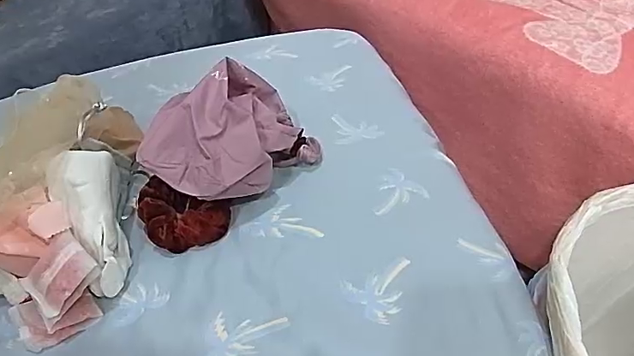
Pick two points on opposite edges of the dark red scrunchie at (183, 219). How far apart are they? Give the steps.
True size: about 6.7 cm
Edges: (136, 205), (223, 236)
Apparent size = sqrt((223 - 136)^2 + (236 - 205)^2) = 92 px
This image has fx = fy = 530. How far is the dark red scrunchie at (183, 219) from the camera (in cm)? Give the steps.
Distance from the camera = focal length * true size / apparent size = 530 * 6.7 / 92 = 38.6 cm
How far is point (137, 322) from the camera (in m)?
0.337
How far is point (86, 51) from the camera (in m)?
0.727
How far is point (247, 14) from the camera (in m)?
0.847
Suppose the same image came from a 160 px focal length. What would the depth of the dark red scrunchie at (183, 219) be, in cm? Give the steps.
Distance from the camera = focal length * true size / apparent size = 160 * 6.7 / 92 = 11.7 cm
